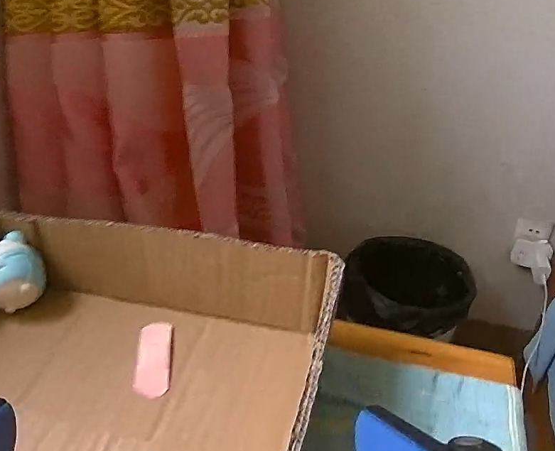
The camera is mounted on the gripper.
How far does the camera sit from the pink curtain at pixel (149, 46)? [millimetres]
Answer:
599 mm
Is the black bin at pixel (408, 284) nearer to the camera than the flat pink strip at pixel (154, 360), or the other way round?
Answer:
The flat pink strip
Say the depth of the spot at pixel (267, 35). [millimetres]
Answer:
744 mm
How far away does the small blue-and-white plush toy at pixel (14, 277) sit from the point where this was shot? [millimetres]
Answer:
323 mm
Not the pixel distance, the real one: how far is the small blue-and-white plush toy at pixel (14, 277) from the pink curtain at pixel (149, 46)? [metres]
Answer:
0.375 m
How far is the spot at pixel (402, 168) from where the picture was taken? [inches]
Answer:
40.9 in
